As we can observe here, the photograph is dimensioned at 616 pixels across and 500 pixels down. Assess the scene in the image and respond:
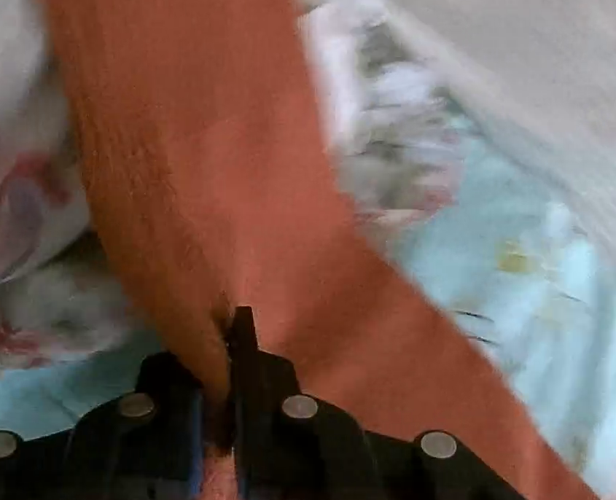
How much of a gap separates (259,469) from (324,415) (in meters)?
0.02

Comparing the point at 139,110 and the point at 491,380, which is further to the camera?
the point at 491,380

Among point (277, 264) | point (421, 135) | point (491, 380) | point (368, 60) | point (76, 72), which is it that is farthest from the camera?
point (421, 135)

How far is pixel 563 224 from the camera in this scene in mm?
273

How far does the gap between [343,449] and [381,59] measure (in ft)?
0.71

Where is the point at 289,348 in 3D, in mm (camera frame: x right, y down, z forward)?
(-5, 33, 151)

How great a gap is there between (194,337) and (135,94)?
6.1 cm

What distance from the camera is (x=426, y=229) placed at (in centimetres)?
21.8

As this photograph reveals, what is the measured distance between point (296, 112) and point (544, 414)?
0.19 meters

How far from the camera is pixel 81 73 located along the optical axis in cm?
8.8

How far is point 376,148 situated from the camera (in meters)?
0.22

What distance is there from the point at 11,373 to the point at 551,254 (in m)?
0.28

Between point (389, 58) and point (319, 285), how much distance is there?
150 millimetres

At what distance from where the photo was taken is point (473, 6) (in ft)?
0.78

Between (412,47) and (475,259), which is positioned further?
(412,47)

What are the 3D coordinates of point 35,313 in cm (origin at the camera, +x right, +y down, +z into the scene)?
(-7.8, 2.1, 11.3)

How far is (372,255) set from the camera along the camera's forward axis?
0.609 ft

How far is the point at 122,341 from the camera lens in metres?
0.13

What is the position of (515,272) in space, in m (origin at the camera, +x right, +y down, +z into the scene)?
(0.116, 0.014, 0.232)

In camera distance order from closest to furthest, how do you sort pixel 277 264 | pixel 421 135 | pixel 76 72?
pixel 76 72
pixel 277 264
pixel 421 135

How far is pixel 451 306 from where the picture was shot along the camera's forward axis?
7.95 inches

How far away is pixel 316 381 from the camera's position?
146 millimetres

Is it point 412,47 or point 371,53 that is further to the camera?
point 412,47
